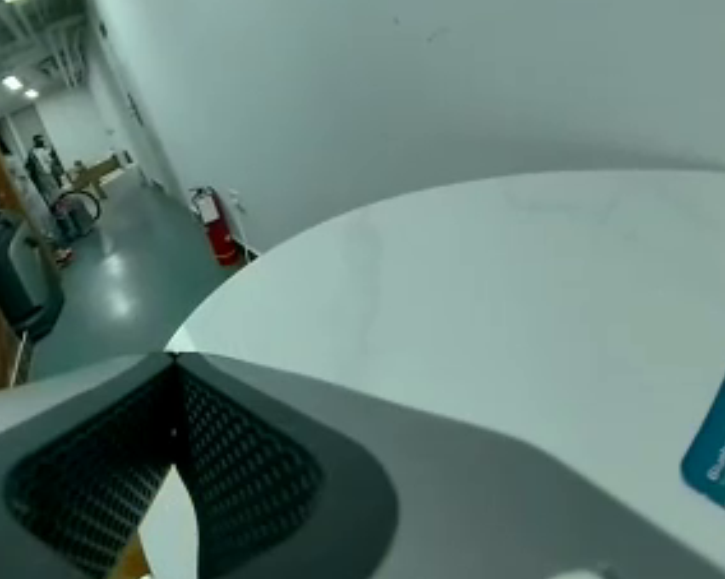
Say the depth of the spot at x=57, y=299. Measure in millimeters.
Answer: The depth is 1902 millimeters.
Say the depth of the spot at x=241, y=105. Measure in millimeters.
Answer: The depth is 1122 millimeters.
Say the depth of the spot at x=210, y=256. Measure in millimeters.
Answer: The depth is 2172 millimeters.
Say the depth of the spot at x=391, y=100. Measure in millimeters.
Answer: The depth is 670 millimeters.
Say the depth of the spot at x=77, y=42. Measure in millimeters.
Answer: The depth is 2355 millimeters.
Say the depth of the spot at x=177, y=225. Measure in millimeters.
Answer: The depth is 2648 millimeters.
